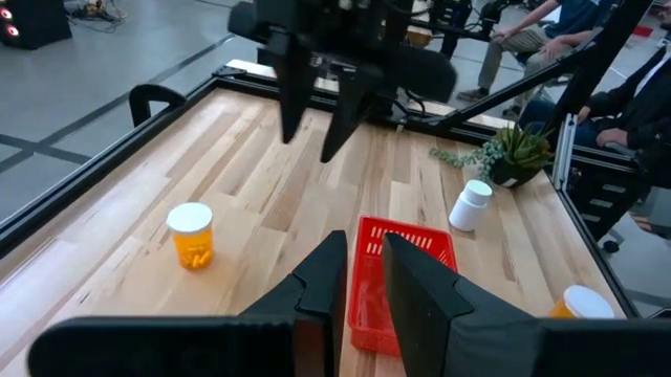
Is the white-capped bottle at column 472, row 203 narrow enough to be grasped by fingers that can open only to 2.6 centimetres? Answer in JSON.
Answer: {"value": false}
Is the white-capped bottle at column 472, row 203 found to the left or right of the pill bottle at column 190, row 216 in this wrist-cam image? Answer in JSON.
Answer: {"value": "right"}
